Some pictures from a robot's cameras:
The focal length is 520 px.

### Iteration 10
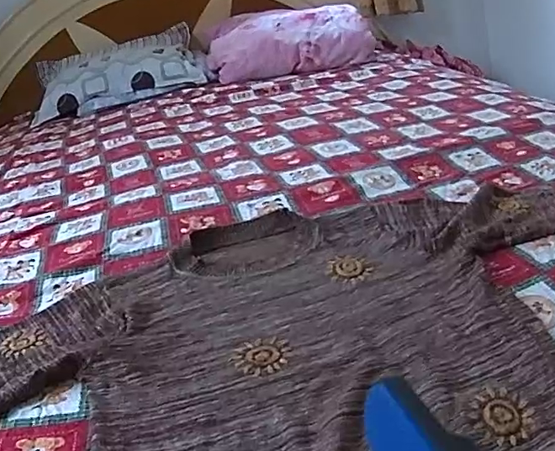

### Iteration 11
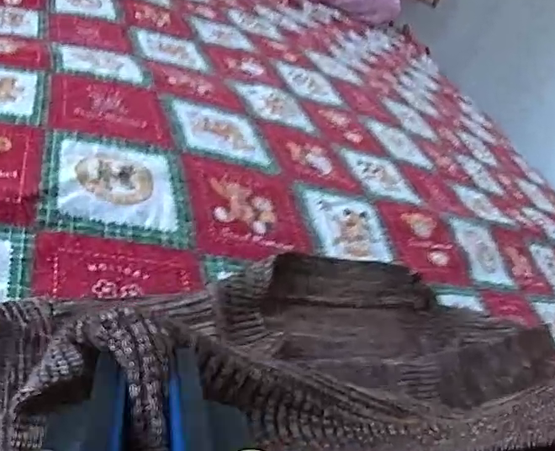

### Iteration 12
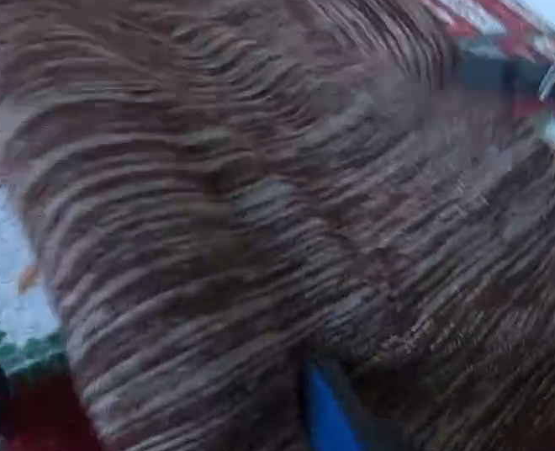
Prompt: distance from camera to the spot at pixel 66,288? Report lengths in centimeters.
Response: approximately 10.0 cm

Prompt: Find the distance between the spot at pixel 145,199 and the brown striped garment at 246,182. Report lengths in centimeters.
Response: approximately 3.4 cm

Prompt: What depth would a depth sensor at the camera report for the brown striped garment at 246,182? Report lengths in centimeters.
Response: approximately 13.6 cm

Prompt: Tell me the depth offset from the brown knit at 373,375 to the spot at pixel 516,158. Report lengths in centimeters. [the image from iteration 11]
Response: approximately 69.1 cm

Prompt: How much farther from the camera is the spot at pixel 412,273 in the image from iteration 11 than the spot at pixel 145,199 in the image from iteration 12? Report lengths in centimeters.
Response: 24.4 cm

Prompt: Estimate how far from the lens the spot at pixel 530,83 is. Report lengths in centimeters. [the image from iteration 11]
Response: approximately 189.2 cm

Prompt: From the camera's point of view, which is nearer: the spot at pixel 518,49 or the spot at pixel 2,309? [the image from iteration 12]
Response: the spot at pixel 2,309

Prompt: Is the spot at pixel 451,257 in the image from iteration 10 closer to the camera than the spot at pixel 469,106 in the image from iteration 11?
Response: yes

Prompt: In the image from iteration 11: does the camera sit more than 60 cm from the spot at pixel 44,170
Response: no

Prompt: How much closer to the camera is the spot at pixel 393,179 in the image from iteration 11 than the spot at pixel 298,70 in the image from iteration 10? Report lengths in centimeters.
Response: 108.4 cm

